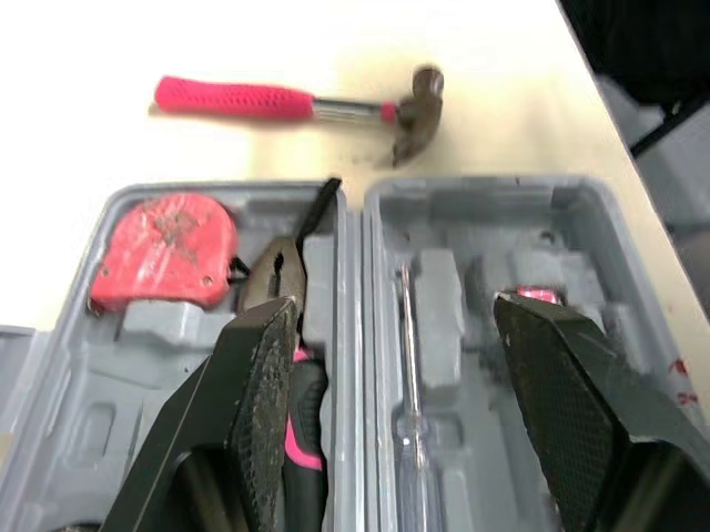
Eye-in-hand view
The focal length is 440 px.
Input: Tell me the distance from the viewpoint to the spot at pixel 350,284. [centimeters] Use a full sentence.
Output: The distance from the camera to the spot at pixel 350,284 is 18.4 centimeters.
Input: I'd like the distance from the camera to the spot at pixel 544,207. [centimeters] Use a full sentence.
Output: The camera is separated from the spot at pixel 544,207 by 21.1 centimeters.
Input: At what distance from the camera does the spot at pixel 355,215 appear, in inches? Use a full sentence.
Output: Seen from the camera, the spot at pixel 355,215 lies at a depth of 8.0 inches.
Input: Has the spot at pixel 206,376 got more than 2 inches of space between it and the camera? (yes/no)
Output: Yes
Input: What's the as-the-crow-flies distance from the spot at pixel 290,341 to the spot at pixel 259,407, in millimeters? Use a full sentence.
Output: The Euclidean distance from the spot at pixel 290,341 to the spot at pixel 259,407 measures 29 millimeters.
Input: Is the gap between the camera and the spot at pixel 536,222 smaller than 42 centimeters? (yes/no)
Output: Yes
